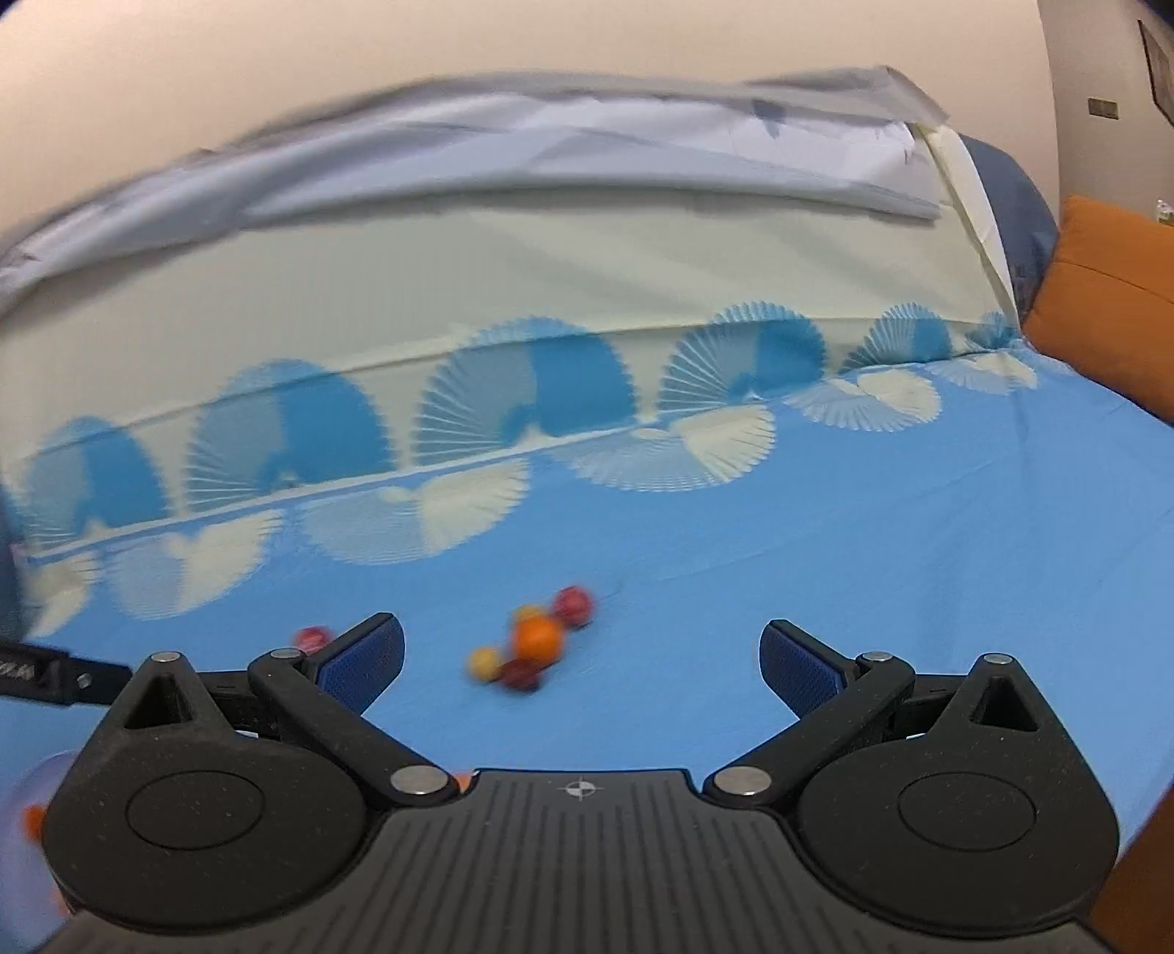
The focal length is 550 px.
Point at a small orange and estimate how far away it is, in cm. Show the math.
Pixel: (536, 634)
Edges: (513, 635), (564, 644)
Size in pixels = √((564 − 513)² + (644 − 635)²) = 52 px
Real size ≈ 3.6 cm
Depth = focal length × real size / size in pixels = 550 × 3.6 / 52 = 38.1 cm
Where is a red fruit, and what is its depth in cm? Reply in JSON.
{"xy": [572, 604], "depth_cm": 40.8}
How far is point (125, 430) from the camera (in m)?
0.499
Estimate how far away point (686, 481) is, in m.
0.565
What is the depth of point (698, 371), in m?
0.683
